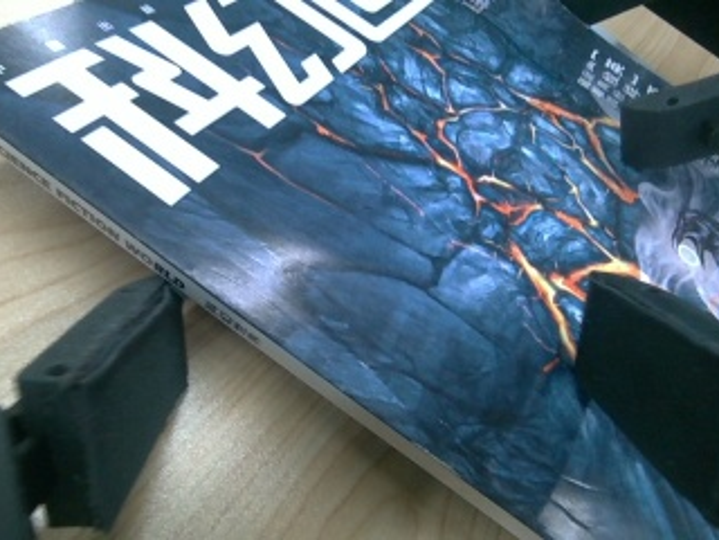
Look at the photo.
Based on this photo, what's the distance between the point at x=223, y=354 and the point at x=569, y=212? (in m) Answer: My estimate is 0.087 m.
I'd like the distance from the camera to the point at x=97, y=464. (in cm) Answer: Estimated at 5.9 cm.
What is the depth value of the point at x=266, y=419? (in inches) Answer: Close to 4.0 in.
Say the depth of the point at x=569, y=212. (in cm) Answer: That's 11.8 cm.
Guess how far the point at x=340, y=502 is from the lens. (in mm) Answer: Around 99 mm.
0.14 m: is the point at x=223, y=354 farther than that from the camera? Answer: No.
